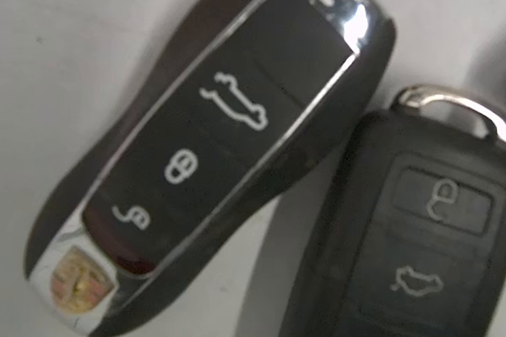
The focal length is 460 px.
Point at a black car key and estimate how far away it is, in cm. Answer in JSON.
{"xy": [417, 227], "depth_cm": 7.5}
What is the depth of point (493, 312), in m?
0.077
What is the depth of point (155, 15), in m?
0.086
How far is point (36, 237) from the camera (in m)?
0.083
